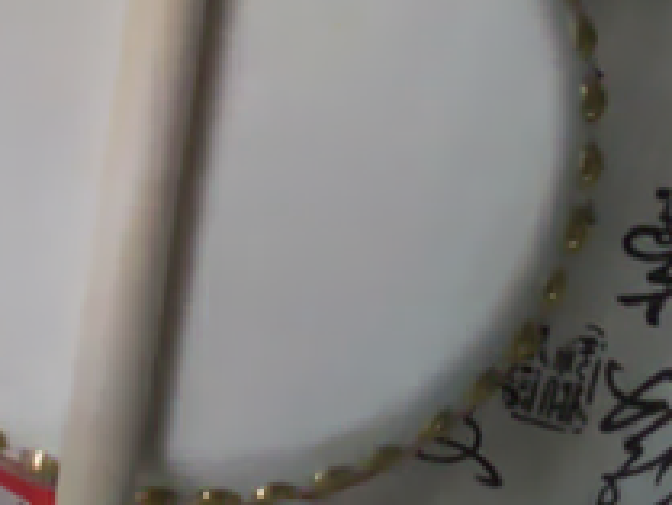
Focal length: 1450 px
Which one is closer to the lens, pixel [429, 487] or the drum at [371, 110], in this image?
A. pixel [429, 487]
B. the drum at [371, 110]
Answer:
B
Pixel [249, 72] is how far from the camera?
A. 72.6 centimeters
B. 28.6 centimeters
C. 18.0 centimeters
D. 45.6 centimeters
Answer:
B
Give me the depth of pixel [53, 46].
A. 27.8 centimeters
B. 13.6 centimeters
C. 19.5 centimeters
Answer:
A
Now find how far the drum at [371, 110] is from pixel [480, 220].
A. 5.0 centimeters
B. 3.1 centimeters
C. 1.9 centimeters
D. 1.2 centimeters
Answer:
B
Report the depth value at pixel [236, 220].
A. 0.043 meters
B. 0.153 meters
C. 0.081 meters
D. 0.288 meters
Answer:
D
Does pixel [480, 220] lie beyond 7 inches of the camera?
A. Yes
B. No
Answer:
A
